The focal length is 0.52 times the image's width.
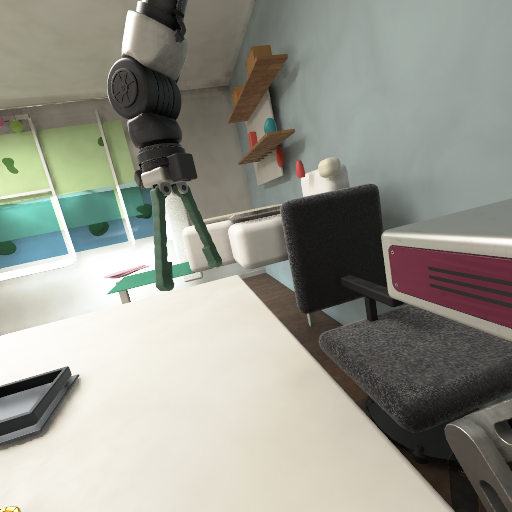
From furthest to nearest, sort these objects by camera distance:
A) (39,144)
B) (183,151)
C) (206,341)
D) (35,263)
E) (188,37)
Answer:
(35,263) > (39,144) > (188,37) > (206,341) > (183,151)

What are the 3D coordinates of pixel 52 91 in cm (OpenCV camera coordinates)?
(-225.5, -182.3, 305.7)

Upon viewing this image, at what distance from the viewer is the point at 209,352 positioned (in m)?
0.570

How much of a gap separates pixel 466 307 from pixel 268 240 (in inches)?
38.31

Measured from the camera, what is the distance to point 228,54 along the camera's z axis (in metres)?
3.037

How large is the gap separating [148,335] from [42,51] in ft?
9.973

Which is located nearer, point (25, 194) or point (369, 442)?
point (369, 442)

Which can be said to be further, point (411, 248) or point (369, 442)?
point (369, 442)

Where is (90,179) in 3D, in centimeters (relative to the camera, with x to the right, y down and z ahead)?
(-210.4, -97.3, 350.7)

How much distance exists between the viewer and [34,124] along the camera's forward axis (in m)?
3.318

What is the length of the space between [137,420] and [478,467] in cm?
44.5

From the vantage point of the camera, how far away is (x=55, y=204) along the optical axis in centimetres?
344.9

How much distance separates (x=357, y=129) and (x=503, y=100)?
71.3cm

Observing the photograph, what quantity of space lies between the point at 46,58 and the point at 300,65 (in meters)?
2.340

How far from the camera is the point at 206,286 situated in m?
1.090

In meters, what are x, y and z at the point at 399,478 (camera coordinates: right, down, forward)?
(0.136, 0.211, 0.262)

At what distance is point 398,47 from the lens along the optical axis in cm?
112.1

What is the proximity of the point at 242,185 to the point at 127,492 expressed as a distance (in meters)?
3.939

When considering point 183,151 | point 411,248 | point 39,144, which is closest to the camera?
point 411,248

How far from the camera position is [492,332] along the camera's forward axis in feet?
0.683

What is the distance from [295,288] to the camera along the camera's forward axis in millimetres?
1180

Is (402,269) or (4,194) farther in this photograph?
(4,194)

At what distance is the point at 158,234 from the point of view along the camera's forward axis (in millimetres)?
384
